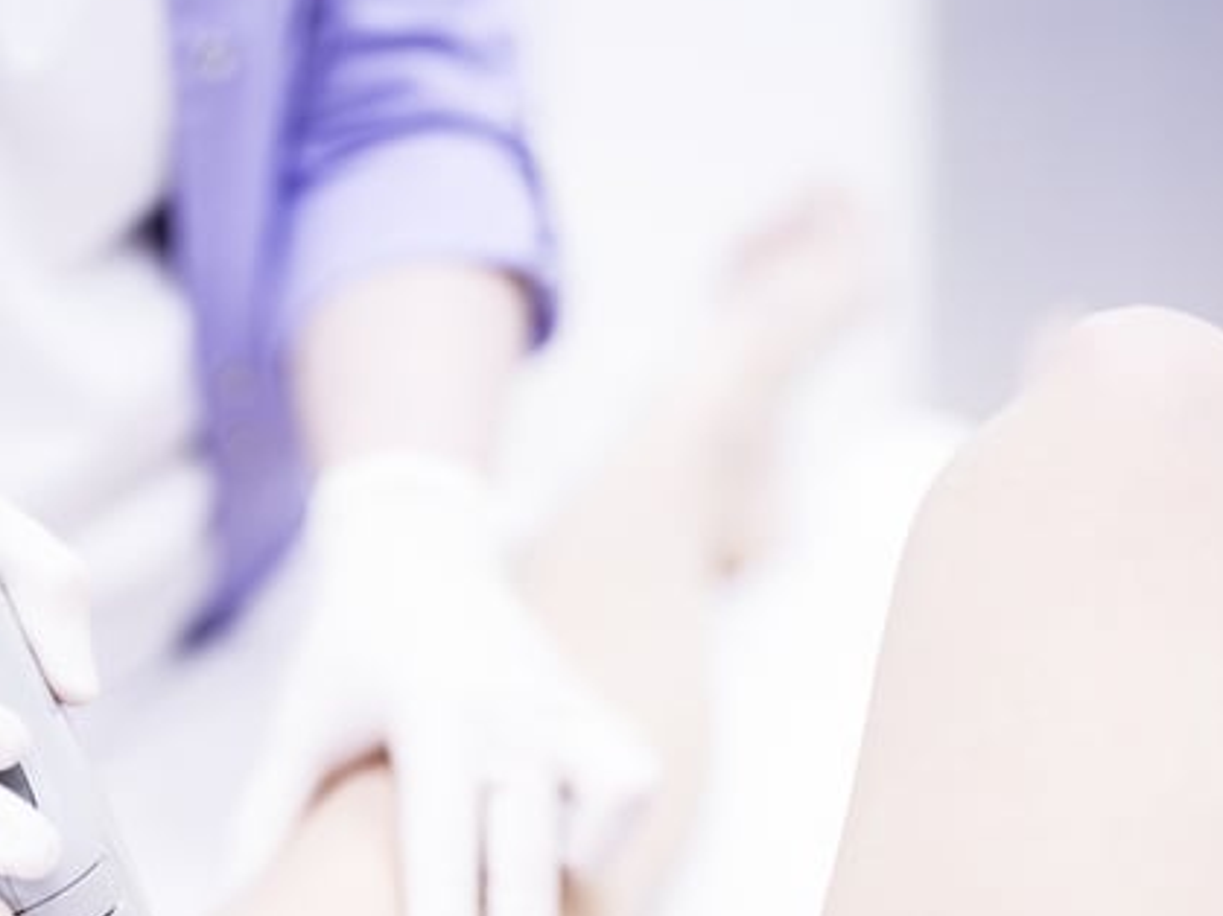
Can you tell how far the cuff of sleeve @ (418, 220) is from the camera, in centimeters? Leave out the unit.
86.1
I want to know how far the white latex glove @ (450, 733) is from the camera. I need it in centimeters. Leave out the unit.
65.0
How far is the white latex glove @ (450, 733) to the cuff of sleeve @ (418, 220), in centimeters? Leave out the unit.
29.5
